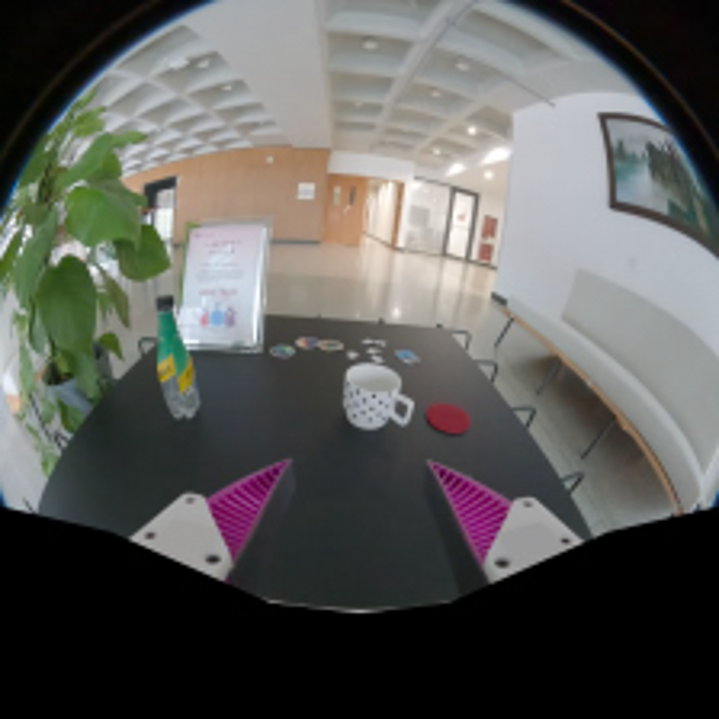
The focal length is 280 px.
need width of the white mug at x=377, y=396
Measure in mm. Approx. 98 millimeters
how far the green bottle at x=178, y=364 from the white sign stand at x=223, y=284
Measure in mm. Approx. 319 millimeters
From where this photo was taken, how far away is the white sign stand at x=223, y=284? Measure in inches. Approx. 24.1 inches
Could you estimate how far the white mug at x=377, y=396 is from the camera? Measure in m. Approx. 0.423 meters
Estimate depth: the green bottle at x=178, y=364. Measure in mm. Approx. 362 millimeters
